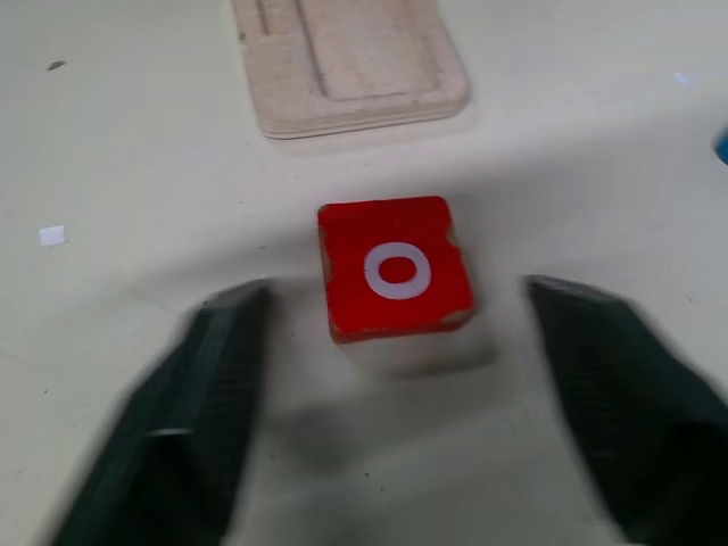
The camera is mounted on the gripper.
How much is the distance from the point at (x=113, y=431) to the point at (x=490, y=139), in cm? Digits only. 10.8
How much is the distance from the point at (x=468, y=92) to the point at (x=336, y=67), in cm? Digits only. 3.8
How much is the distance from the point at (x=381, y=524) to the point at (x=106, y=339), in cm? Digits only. 6.8
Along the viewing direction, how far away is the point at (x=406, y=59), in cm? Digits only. 12.9
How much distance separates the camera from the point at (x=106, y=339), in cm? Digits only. 9.5
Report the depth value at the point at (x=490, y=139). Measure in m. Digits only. 0.121
